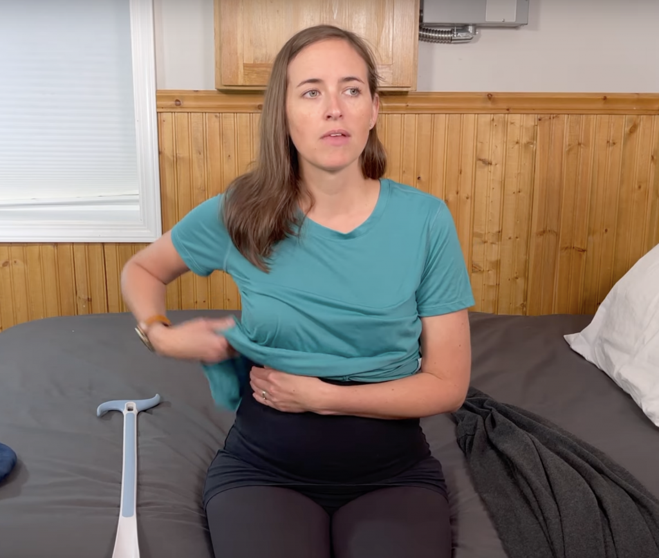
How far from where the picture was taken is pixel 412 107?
2660 mm

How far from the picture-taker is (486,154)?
2711mm

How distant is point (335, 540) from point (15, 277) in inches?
81.8

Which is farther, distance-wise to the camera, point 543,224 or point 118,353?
point 543,224

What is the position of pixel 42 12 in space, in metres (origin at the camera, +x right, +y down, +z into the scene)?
(-1.02, -0.95, 2.67)

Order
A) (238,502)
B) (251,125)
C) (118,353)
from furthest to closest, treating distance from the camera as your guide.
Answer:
1. (251,125)
2. (118,353)
3. (238,502)

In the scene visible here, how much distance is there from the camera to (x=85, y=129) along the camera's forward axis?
2.78 metres

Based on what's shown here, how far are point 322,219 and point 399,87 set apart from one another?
52.3 inches

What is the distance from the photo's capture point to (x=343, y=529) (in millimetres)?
1133

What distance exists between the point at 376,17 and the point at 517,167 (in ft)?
2.41

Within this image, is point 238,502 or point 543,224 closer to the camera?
point 238,502

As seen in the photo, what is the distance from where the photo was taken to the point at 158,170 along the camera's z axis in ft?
8.81

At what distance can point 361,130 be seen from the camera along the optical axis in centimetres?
130

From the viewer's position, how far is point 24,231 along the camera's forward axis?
2742 millimetres

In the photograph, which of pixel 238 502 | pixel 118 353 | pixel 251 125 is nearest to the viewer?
pixel 238 502

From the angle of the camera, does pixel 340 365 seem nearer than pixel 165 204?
Yes

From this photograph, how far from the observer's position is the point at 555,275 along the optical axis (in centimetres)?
283

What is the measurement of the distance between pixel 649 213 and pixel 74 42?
218 cm

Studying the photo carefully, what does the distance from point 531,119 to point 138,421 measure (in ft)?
5.82

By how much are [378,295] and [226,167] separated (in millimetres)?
1561

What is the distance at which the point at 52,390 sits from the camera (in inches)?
70.8

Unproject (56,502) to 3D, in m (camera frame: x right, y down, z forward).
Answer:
(-0.47, 0.38, 1.28)

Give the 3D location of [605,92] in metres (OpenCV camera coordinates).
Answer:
(0.99, -0.67, 2.69)
